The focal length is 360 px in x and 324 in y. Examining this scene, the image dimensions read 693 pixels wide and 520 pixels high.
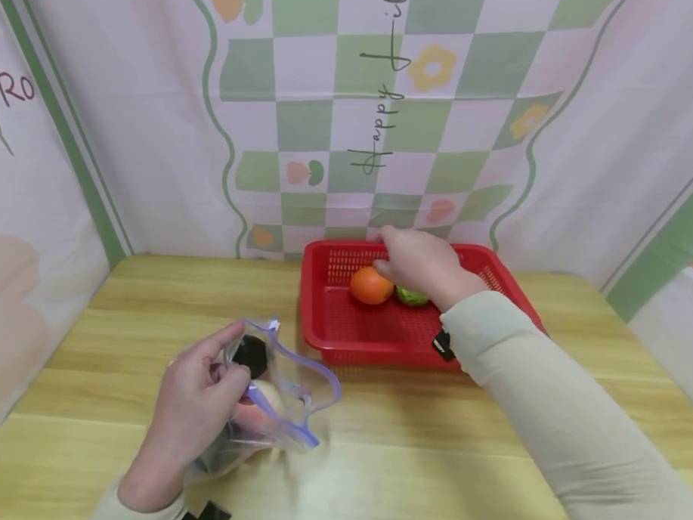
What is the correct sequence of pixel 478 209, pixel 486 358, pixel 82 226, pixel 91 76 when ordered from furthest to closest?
pixel 478 209 → pixel 82 226 → pixel 91 76 → pixel 486 358

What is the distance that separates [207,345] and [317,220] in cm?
42.1

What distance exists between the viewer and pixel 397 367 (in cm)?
59.8

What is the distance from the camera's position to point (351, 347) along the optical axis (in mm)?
560

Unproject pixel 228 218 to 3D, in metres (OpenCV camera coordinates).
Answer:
(-0.238, -0.093, 0.709)

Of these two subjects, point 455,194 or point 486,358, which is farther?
point 455,194

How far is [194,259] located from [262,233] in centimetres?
18.7

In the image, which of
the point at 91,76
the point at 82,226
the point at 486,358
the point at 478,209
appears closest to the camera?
the point at 486,358

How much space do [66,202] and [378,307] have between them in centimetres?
58.2

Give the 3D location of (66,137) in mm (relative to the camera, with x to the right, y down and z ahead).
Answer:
(-460, -227, 534)

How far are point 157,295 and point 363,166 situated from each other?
47.8 cm

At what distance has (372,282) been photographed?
66.3 centimetres

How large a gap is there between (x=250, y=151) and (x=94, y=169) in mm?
301

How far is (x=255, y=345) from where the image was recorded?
0.470 meters

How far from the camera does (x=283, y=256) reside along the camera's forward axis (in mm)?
792

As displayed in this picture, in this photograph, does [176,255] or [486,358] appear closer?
[486,358]

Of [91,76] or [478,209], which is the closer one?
[91,76]

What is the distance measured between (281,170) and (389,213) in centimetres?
22.5

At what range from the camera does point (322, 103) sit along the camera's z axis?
542 millimetres

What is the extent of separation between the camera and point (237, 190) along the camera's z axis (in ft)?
2.127

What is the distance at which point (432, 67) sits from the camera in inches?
19.89

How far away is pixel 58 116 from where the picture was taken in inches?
20.52

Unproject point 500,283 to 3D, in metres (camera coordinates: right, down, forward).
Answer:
(0.254, 0.043, 0.654)
